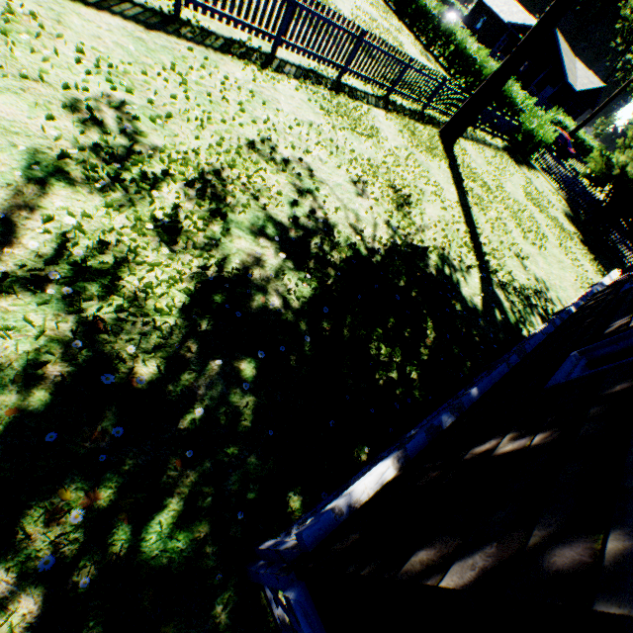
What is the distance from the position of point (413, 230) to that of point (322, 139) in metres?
2.95

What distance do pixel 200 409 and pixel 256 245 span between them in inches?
96.6

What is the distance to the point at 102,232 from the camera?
3.46 meters

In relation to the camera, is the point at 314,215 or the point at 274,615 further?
the point at 314,215

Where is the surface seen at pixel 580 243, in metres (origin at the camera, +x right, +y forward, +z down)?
(13.40, 16.09, -3.70)

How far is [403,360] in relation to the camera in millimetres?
4777

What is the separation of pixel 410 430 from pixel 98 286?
3988 mm

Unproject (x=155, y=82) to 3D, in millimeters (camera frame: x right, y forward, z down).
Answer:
(-2676, 5270, -3895)

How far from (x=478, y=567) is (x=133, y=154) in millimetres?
5191

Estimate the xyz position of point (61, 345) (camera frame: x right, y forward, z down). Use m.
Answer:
(-2.21, 2.75, 0.25)

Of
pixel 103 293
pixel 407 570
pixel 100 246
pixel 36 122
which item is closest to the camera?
pixel 407 570

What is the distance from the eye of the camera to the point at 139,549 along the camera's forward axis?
2.36 metres

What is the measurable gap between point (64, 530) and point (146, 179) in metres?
3.82

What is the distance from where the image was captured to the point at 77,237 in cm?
330

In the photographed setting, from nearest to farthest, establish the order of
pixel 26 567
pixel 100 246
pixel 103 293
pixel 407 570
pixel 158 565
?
1. pixel 407 570
2. pixel 26 567
3. pixel 158 565
4. pixel 103 293
5. pixel 100 246

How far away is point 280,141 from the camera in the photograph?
20.7ft

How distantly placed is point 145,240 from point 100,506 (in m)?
2.63

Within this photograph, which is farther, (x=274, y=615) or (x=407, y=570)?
(x=274, y=615)

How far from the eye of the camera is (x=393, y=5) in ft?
83.0

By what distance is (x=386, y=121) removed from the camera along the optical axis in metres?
10.3

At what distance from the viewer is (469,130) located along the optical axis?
54.0ft

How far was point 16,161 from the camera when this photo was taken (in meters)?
3.38

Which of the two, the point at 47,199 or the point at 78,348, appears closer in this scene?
the point at 78,348
